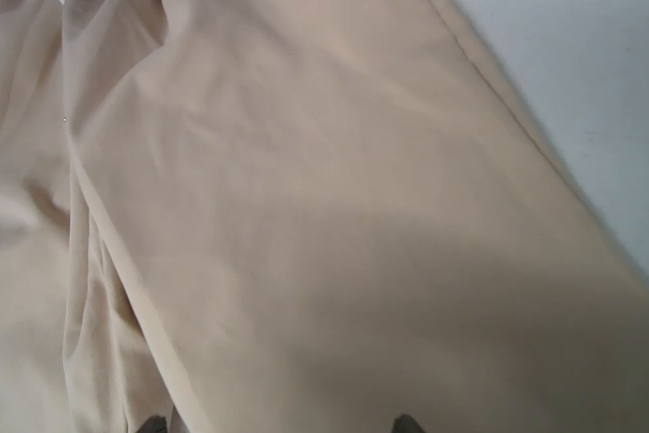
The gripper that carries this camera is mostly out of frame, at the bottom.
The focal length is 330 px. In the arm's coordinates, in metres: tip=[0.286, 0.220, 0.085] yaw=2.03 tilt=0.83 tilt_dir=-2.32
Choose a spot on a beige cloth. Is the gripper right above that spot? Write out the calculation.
Beige cloth: pixel (260, 207)
Spot straight below the gripper: (326, 399)
Offset right in the image ≈ -0.026 m
Offset up in the image ≈ 0.085 m
Image right, in the arm's axes = (cos(yaw), sin(yaw)) = (cos(2.03), sin(2.03)) = (-0.443, 0.896)
Image up, in the arm's axes = (-sin(yaw), cos(yaw)) = (-0.896, -0.443)
Move = offset right × image right + offset up × image up = -0.026 × (-0.443, 0.896) + 0.085 × (-0.896, -0.443) = (-0.065, -0.061) m
Target = tip + move = (0.286, 0.220) + (-0.065, -0.061) = (0.221, 0.159) m
Distance to move = √((-0.065)² + (-0.061)²) = 0.089 m
Lined up (within 0.02 m)? 0.089 ≥ 0.02, so no
